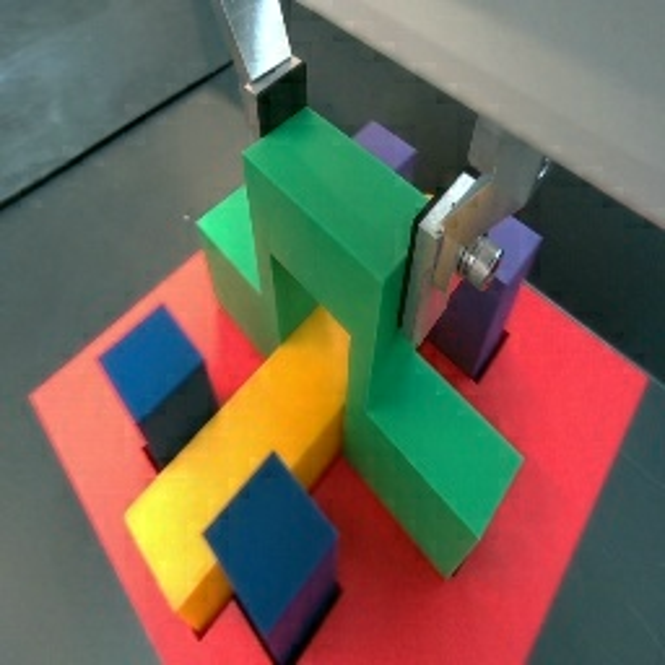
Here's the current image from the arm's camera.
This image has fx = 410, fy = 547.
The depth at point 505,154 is 9.5 cm.
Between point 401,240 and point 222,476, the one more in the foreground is point 401,240.
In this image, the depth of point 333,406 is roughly 17.2 cm.
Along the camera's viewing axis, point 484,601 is 16.2 cm out.
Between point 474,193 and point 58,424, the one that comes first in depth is point 474,193.
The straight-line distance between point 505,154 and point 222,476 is 12.8 cm.
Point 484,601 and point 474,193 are 12.6 cm apart.
